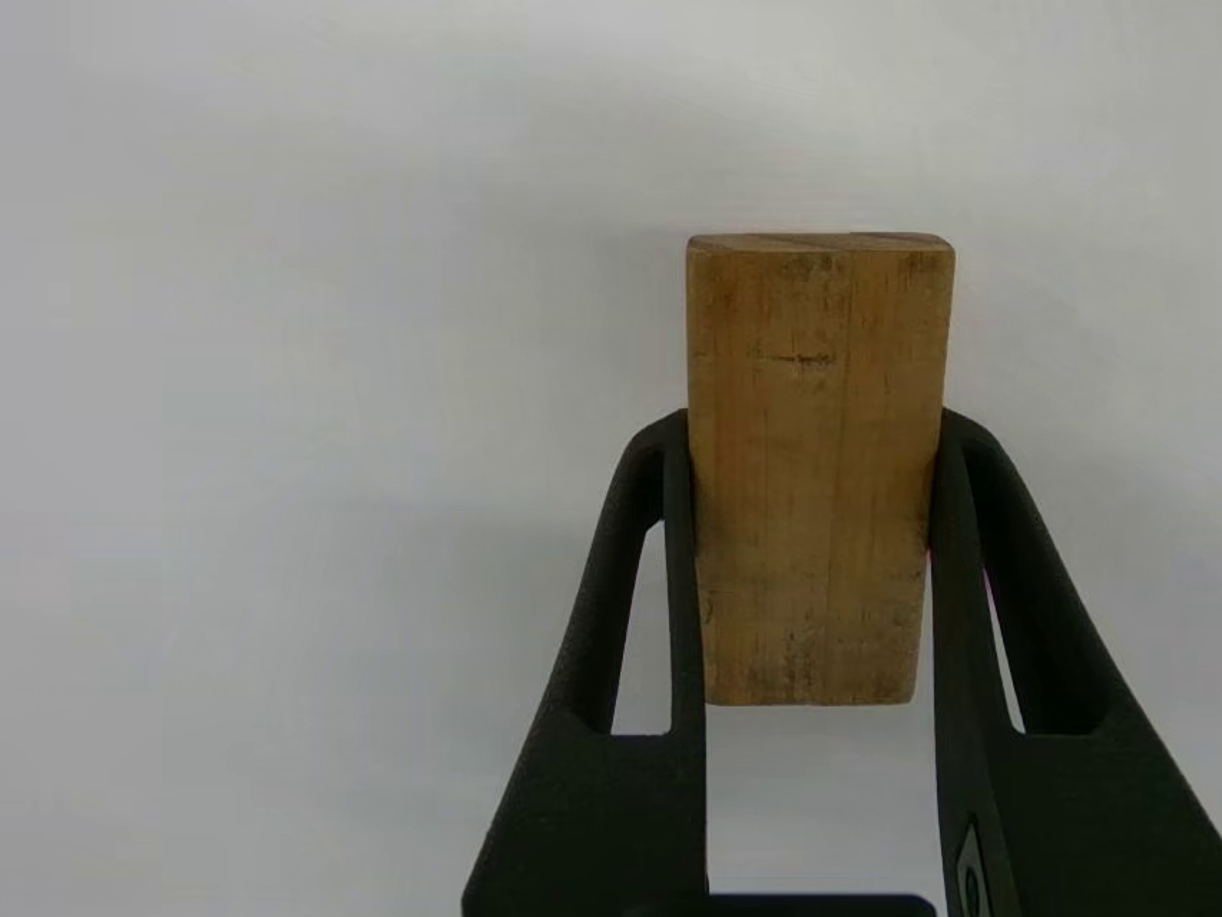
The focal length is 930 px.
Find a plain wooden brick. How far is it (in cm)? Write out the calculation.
Location: (820, 393)
Edges: (691, 469), (933, 469)
Size in pixels = 933 - 691 = 242 px
Physical size ≈ 3.3 cm
Depth = focal length * physical size / size in pixels = 930 * 3.3 / 242 = 12.7 cm
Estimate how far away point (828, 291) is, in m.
0.12
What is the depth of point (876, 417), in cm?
12.2
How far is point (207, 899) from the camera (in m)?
0.20
